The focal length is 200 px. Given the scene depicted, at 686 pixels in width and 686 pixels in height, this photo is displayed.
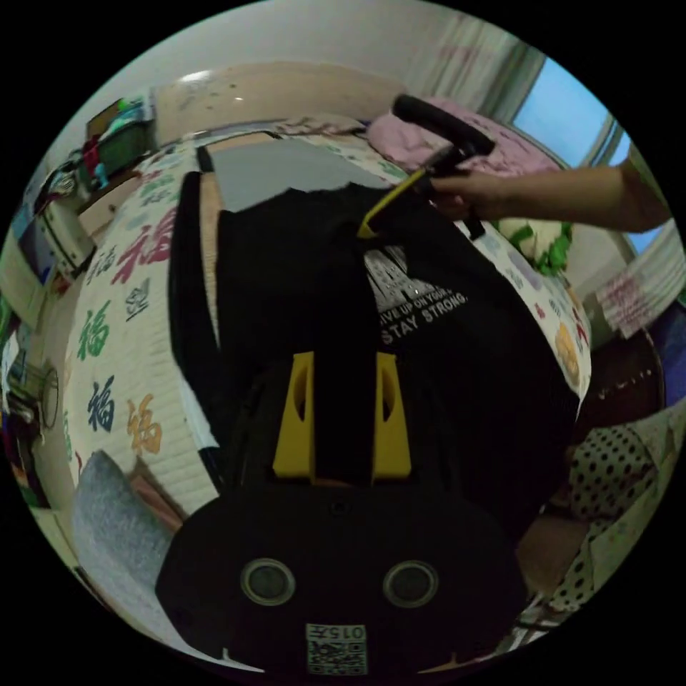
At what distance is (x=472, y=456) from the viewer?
7.34 inches

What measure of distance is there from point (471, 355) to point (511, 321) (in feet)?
0.51

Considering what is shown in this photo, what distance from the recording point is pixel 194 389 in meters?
0.16

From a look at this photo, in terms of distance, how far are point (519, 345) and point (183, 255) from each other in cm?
56.8

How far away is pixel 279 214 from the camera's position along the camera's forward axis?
286 mm

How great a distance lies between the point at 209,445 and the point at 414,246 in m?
0.39

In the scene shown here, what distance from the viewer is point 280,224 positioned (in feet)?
0.90

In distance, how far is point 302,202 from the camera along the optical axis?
1.021ft

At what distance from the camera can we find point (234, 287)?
215mm

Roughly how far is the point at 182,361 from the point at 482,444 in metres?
0.36

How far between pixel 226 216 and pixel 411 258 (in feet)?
1.09

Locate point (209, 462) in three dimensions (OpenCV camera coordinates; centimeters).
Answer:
(-12.9, 10.7, 14.3)

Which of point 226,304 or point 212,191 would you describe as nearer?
point 226,304

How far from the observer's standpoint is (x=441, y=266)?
0.30m

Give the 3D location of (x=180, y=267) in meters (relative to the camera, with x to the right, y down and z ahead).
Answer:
(-0.234, -0.114, 0.210)

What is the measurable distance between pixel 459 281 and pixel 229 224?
0.41 m

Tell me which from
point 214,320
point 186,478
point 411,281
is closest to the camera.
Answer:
point 186,478

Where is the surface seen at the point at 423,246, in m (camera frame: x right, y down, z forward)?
(0.133, -0.176, 0.307)

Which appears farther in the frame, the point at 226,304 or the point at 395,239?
the point at 395,239

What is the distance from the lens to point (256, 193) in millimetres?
325

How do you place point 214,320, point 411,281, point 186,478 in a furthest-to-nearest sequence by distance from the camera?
point 411,281
point 214,320
point 186,478

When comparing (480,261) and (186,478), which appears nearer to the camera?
(186,478)

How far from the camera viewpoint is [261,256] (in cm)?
24.0
